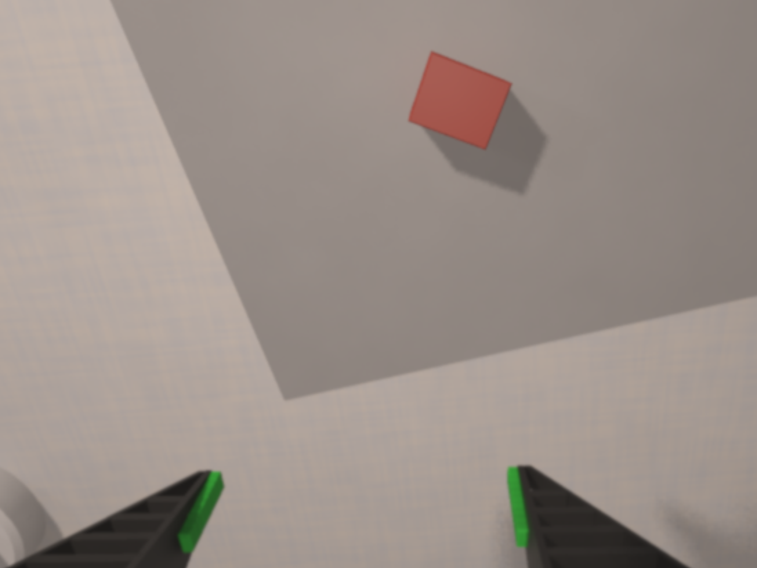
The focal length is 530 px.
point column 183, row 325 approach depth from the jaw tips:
13.0 cm
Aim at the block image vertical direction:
up
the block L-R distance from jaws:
2.5 cm right
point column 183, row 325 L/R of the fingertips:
left
